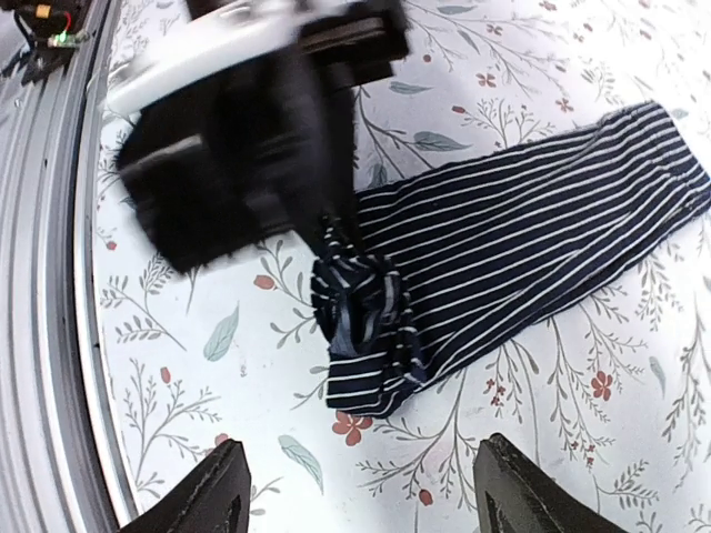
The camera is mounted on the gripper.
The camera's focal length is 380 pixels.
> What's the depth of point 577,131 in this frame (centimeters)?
About 19.8 cm
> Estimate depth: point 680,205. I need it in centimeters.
About 17.4 cm
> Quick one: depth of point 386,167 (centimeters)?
About 19.7 cm
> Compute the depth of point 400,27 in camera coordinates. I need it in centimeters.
About 10.7 cm
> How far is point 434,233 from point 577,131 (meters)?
About 0.121 m
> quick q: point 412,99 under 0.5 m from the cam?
Yes
